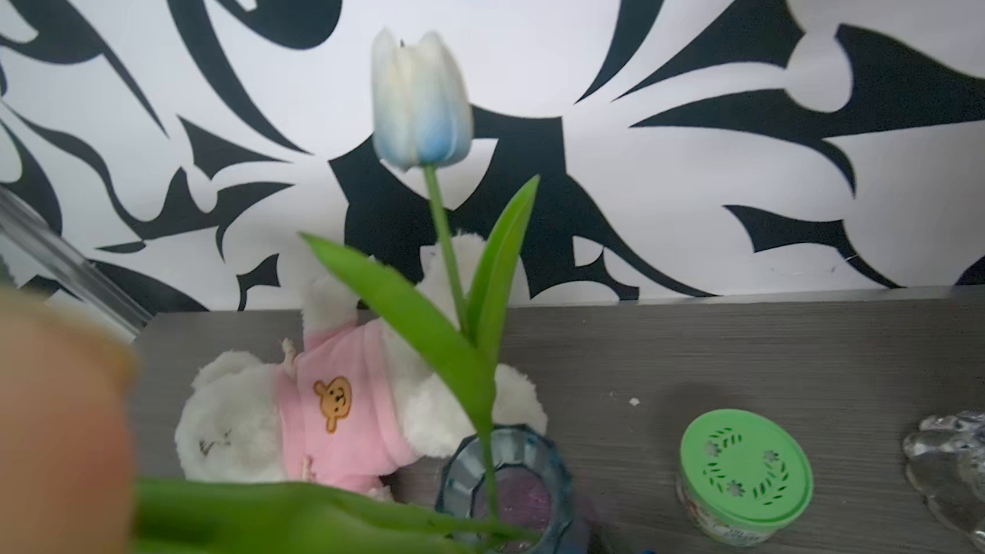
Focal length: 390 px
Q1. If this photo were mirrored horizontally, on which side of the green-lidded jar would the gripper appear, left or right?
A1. Right.

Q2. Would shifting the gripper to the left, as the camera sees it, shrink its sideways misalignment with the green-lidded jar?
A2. No.

